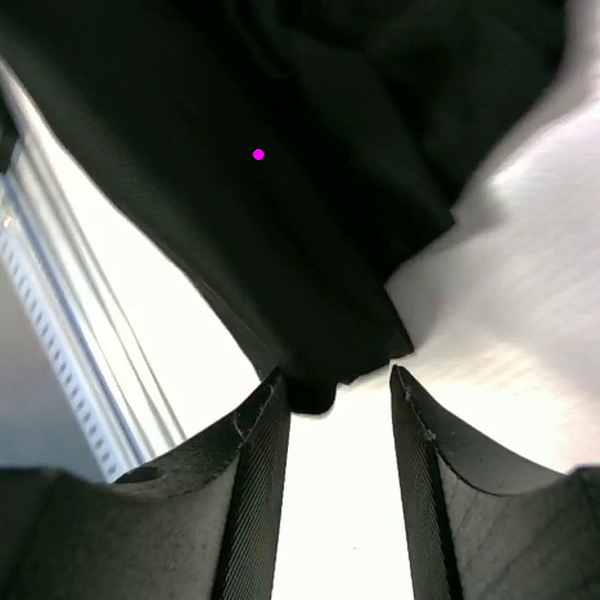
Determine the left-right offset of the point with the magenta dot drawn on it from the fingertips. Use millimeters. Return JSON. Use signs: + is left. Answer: {"left_mm": 25}
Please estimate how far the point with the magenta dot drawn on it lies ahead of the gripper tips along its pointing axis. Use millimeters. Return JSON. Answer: {"result_mm": 59}
